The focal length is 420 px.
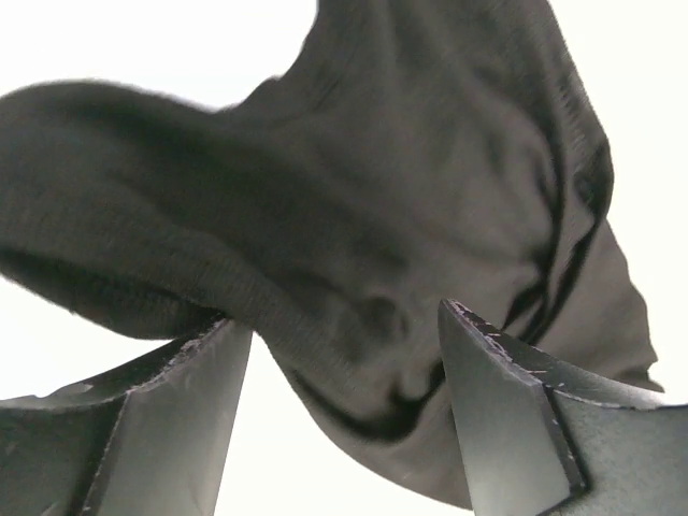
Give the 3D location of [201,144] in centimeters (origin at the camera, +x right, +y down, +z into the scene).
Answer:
(-4.5, -3.5, 13.1)

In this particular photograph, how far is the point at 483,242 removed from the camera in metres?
0.18

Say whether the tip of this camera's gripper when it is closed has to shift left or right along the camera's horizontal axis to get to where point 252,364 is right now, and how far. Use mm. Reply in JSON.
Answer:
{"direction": "left", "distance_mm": 35}

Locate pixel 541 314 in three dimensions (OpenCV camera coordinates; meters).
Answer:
(0.100, 0.029, 0.212)

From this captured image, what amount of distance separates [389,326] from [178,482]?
0.11 meters

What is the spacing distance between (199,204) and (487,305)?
13.5 centimetres

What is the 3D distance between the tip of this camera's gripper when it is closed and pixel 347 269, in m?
0.02

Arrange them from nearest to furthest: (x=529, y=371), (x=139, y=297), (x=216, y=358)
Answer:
(x=529, y=371) → (x=216, y=358) → (x=139, y=297)

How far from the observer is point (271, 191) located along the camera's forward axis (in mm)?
144

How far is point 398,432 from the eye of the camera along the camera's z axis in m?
0.19

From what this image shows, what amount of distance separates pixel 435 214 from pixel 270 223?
0.07 metres

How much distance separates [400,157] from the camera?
159 millimetres

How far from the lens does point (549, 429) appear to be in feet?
0.22

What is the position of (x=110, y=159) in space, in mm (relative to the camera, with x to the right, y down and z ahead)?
(-69, -29, 122)

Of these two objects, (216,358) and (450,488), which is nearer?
(216,358)

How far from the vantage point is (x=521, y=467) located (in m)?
0.08

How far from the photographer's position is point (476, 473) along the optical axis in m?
0.10

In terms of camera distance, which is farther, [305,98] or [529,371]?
[305,98]

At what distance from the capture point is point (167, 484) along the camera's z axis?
7.9 cm

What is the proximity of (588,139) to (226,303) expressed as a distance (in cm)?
17.2

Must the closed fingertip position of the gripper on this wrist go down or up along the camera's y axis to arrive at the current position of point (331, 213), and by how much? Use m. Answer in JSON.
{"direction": "up", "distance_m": 0.034}

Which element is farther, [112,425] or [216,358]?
[216,358]

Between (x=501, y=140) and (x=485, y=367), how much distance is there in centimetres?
11.4

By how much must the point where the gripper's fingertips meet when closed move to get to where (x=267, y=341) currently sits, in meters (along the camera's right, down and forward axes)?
(-0.027, 0.013, 0.004)

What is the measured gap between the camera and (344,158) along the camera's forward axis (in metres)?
0.15

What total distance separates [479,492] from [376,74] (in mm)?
131

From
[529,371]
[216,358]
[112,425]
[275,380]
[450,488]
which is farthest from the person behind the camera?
[450,488]
